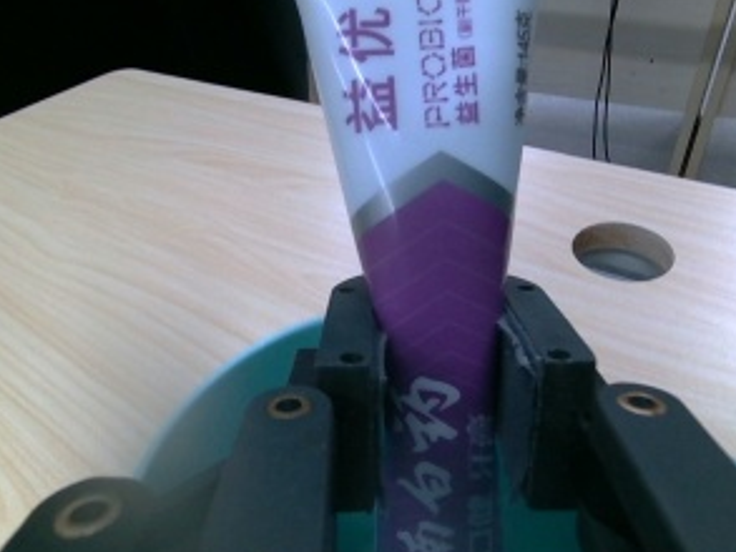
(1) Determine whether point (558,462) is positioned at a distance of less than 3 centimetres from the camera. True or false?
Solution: false
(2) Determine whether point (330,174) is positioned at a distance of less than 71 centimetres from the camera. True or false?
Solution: true
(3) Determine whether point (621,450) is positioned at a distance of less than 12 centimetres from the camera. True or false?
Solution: true
